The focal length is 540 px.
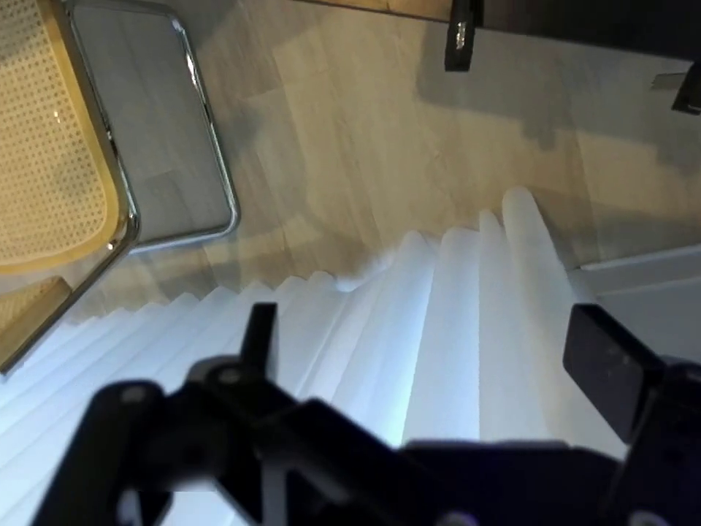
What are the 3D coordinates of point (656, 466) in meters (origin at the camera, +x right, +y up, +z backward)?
(0.046, -0.031, -0.084)

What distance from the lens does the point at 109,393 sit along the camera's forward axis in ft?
0.344

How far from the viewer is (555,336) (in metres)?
0.671

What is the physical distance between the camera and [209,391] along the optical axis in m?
0.109

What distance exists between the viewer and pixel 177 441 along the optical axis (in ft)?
0.354

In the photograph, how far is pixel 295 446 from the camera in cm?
8.7

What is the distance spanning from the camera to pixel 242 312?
3.980 ft

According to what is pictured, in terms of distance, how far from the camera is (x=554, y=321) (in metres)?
0.702

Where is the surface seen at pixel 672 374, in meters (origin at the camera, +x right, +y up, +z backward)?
(0.071, -0.025, -0.122)

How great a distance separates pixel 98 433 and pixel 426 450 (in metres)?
0.058

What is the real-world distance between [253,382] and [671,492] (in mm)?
75

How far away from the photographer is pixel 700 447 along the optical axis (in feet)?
0.296

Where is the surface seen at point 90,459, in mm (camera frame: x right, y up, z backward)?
(-44, -33, -88)

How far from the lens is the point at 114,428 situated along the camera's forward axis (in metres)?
0.095

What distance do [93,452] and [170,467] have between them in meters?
0.024
